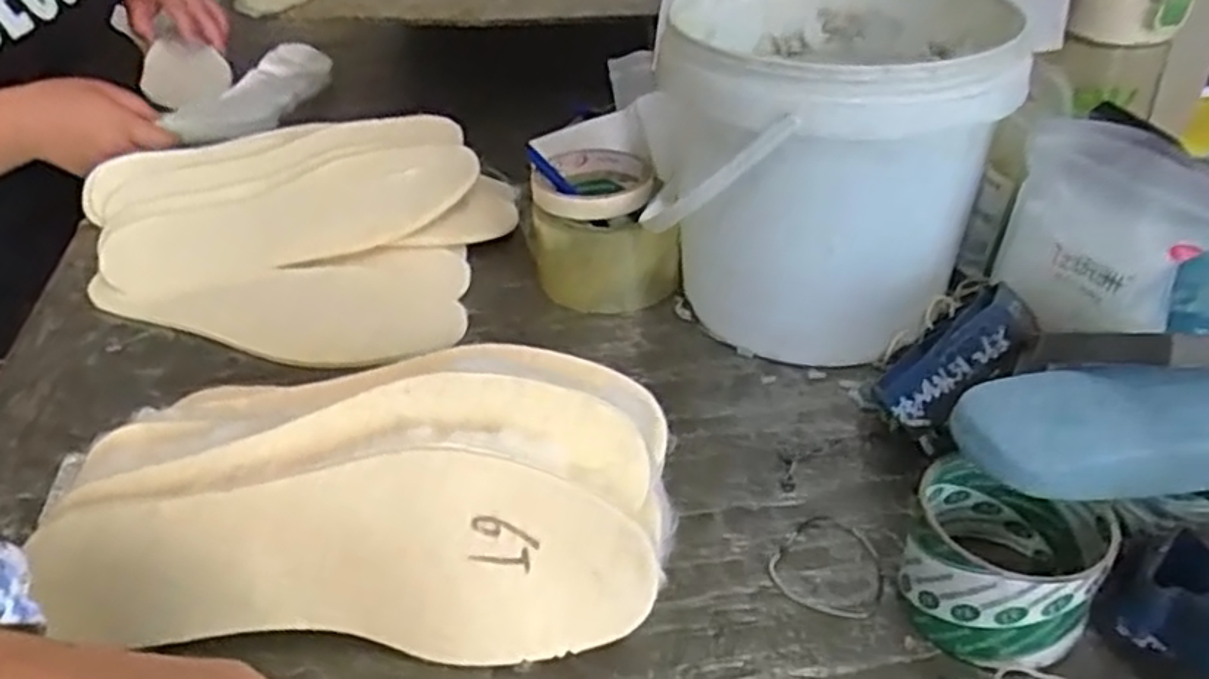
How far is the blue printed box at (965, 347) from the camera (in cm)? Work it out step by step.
Endpoints: (888, 416), (1027, 305)
Physical size ~ 9.7 cm
Apparent size = sqrt((1027 - 888)**2 + (416 - 305)**2) = 178 px
Focal length ~ 890 px
Distance = focal length * physical size / apparent size = 890 * 9.7 / 178 = 48.5 cm
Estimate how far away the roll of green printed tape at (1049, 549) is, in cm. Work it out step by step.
Endpoints: (905, 539), (1092, 601)
Physical size ~ 9.1 cm
Apparent size = sqrt((1092 - 905)**2 + (601 - 539)**2) = 197 px
Distance = focal length * physical size / apparent size = 890 * 9.1 / 197 = 41.1 cm
